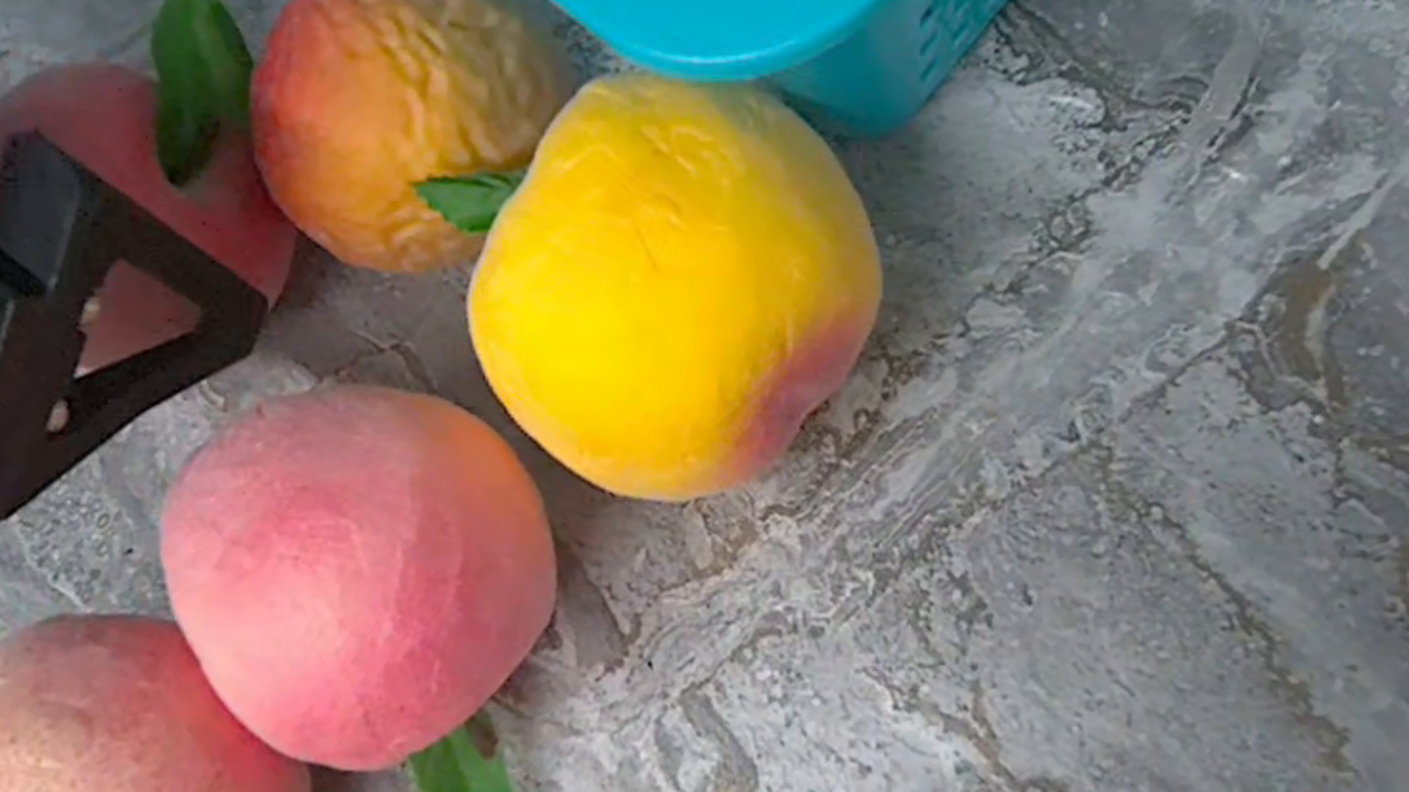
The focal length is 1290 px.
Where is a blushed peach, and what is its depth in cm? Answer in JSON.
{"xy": [361, 566], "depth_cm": 23.4}
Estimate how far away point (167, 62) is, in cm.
28.8
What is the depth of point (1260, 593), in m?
0.25
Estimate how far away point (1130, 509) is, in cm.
26.2
